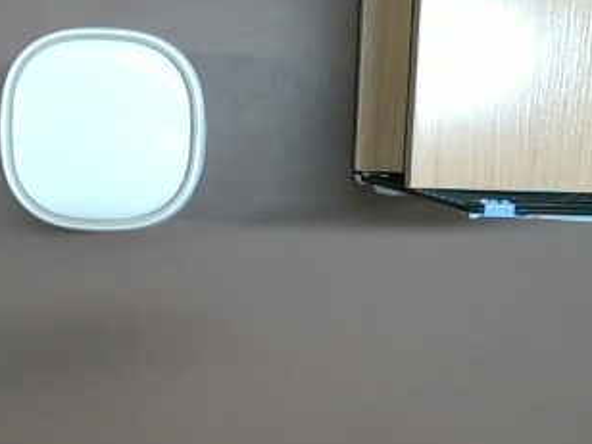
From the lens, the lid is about 19 inches away.
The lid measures 5 inches across.
